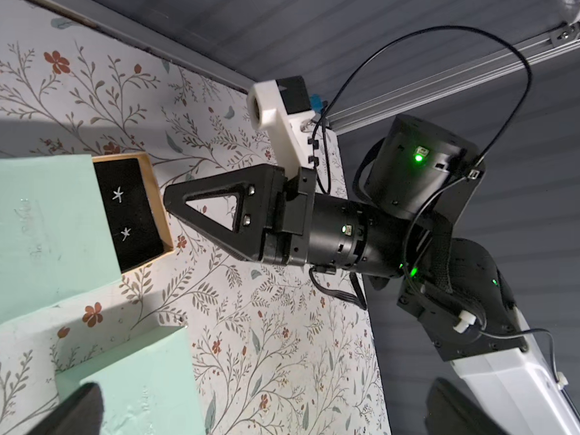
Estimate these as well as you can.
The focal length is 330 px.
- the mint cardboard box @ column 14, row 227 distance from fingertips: 7.3 in
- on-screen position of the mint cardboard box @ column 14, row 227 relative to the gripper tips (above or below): above
